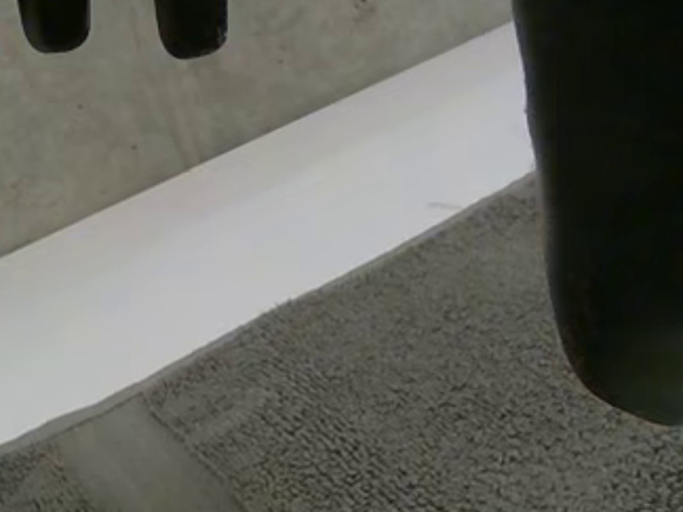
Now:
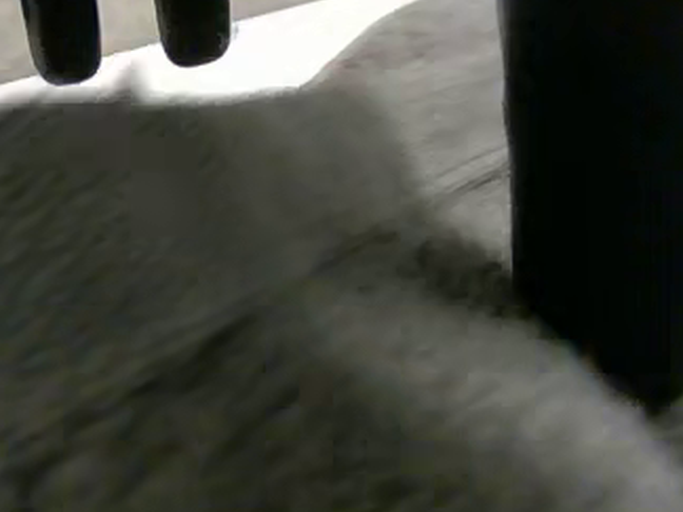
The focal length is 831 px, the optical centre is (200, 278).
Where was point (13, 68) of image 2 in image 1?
[336, 90]
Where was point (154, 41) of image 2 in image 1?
[449, 47]
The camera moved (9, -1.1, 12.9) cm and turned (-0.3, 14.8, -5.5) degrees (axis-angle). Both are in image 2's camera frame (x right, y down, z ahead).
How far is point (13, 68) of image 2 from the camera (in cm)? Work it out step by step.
Match in image 1: (336, 90)
Lens distortion: small
With the camera's turn undone = (336, 90) rotated by (0.3, -14.8, 5.5) degrees = (138, 91)
Disparity in x = 138 - 13 = 125 px
Pixels from centre = 138 - 200 = -62 px
Depth = (focal length × move right - pixels from centre × move ahead) / disparity = (831 × 9 - (-62) × 12.9) / 125 = (7479 - (-799.8)) / 125 = 8278.8 / 125 = 66.2 cm
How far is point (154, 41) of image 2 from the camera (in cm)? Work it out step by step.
Match in image 1: (449, 47)
Lens distortion: small
With the camera's turn undone = (449, 47) rotated by (0.3, -14.8, 5.5) degrees = (248, 67)
Disparity in x = 248 - 154 = 94 px
Pixels from centre = 248 - 200 = 48 px
Depth = (focal length × move right - pixels from centre × move ahead) / disparity = (831 × 9 - 48 × 12.9) / 94 = (7479 - 619.2) / 94 = 6859.8 / 94 = 73.0 cm
